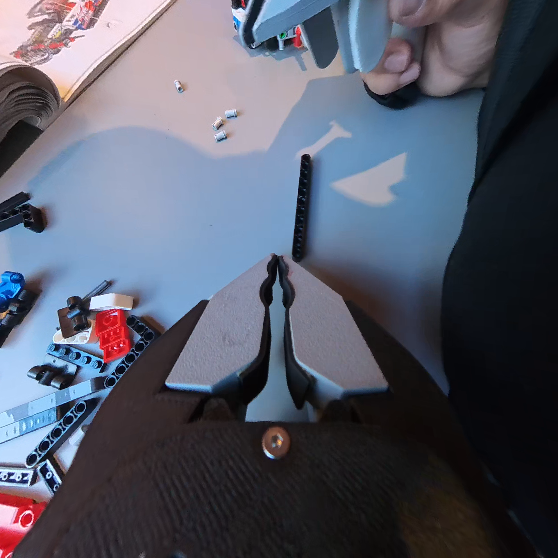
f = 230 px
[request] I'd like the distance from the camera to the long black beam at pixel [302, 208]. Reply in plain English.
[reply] The camera is separated from the long black beam at pixel [302, 208] by 16.9 cm.
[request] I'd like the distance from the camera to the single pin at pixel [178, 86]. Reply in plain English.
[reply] The camera is separated from the single pin at pixel [178, 86] by 21.5 cm.
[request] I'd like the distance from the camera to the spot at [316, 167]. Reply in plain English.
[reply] The camera is separated from the spot at [316, 167] by 18.6 cm.
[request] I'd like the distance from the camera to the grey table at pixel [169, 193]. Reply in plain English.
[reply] The camera is separated from the grey table at pixel [169, 193] by 18.5 cm.
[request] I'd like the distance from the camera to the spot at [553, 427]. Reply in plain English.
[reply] The camera is separated from the spot at [553, 427] by 7.6 cm.
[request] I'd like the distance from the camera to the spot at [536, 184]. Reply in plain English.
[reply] The camera is separated from the spot at [536, 184] by 8.0 cm.
